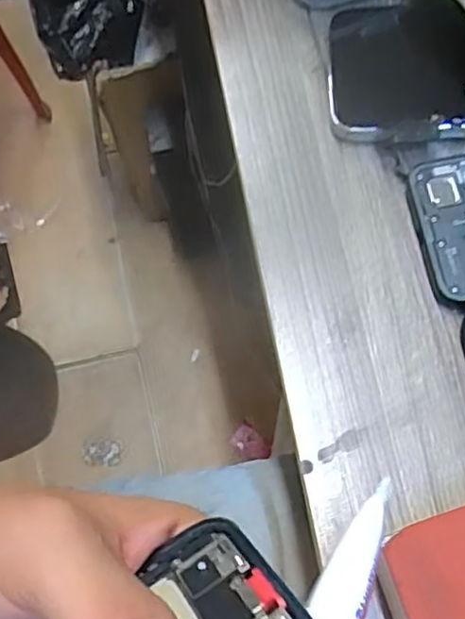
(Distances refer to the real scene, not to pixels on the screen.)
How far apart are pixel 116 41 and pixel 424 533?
0.903m

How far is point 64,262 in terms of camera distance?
122.4 centimetres

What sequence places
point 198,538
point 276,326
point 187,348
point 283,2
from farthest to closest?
1. point 187,348
2. point 283,2
3. point 276,326
4. point 198,538

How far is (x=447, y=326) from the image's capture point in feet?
0.951

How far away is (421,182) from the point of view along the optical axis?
12.56 inches

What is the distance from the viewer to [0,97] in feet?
4.638

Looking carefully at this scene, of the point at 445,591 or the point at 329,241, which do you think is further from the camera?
the point at 329,241

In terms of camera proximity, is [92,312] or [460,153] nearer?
[460,153]

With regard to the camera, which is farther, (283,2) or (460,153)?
(283,2)

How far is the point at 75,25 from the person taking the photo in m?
0.978

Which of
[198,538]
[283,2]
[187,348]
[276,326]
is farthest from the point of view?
[187,348]

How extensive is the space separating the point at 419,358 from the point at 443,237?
0.058 metres

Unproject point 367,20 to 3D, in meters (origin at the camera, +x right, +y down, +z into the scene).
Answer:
(0.074, -0.151, 0.385)

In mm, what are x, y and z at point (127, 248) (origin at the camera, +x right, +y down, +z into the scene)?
(-177, -95, 1216)

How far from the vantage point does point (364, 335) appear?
0.294 metres

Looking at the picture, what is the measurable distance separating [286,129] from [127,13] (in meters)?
0.737

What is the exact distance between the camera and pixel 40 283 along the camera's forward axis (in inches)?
48.01

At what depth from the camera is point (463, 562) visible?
20.6 centimetres

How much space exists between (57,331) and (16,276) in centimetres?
12.9

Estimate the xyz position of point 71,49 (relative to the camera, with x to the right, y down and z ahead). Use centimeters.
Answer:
(-20.3, -32.7, 97.9)

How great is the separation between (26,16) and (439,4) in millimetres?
1322

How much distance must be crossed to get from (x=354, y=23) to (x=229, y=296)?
29.85 inches

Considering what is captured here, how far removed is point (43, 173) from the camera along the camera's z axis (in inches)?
51.86
